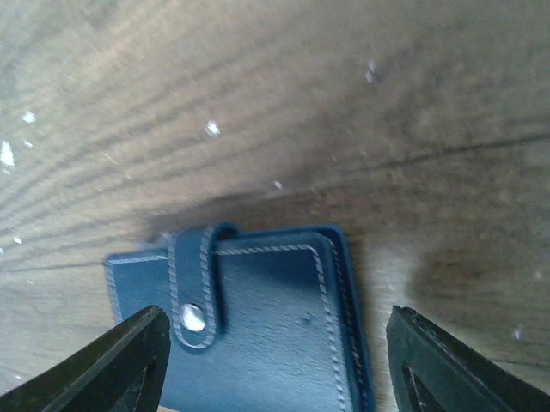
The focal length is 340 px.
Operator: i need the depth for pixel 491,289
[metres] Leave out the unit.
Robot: 0.093
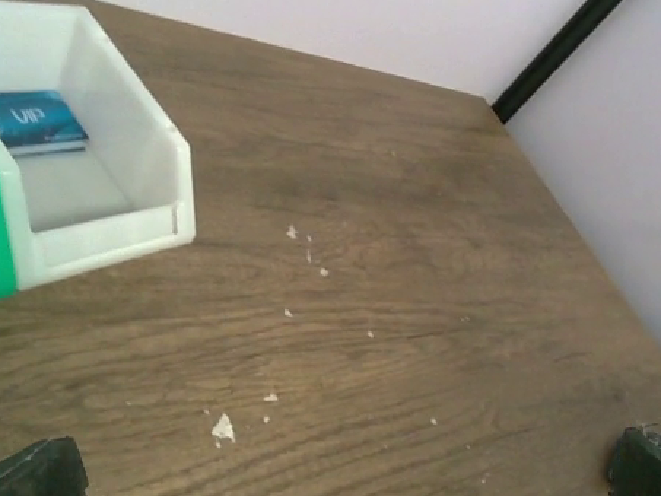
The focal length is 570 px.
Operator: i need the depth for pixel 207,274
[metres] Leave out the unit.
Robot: 0.426
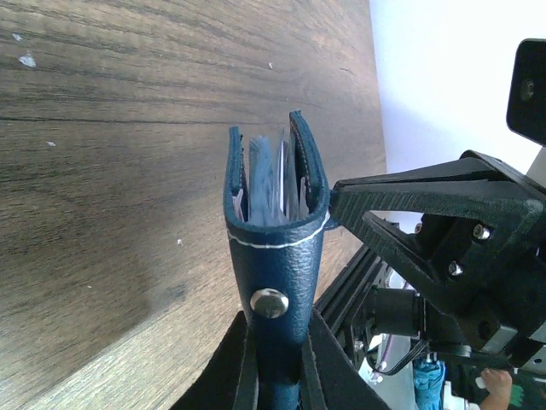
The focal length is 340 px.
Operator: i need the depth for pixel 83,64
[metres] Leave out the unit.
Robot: 0.140
